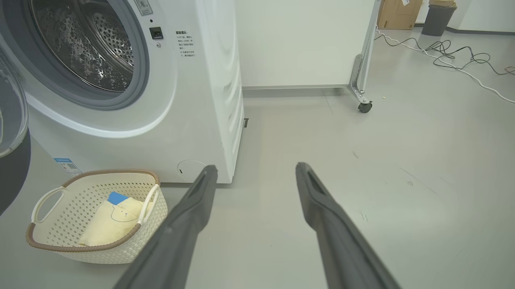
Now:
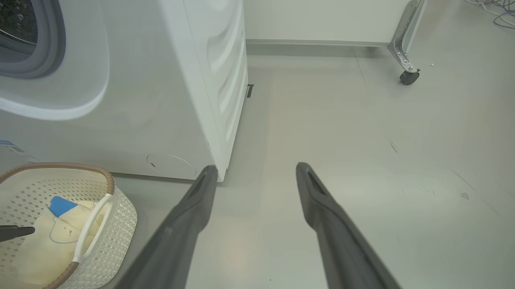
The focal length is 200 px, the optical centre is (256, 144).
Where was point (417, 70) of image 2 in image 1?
[369, 102]
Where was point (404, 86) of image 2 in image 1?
[363, 114]
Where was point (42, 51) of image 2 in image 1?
[129, 93]
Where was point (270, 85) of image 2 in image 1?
[261, 118]
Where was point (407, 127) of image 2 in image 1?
[365, 141]
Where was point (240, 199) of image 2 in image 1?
[244, 195]
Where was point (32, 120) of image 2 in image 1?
[101, 139]
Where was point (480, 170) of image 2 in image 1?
[420, 166]
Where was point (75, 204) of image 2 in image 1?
[128, 197]
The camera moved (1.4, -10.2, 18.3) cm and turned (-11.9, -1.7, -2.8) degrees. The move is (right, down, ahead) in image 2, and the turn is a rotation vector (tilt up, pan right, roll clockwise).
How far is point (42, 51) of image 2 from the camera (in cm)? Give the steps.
Match in image 1: (129, 93)
Lens distortion: too large to triangulate
Depth ~ 25.7 cm
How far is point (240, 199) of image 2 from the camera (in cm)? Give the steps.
Match in image 1: (244, 195)
Lens distortion: small
Corrected for the turn = (244, 195) rotated by (11.9, 1.7, 2.8) degrees = (249, 152)
Disparity in y = 152 - 199 = -47 px
Pixels from centre = 152 - 144 = 8 px
Depth = (focal length * move down - pixels from centre * move ahead) / disparity = (200 * (-10.2) - 8 * 18.3) / (-47) = (-2040 - 146.4) / (-47) = -2186.4 / (-47) = 46.5 cm
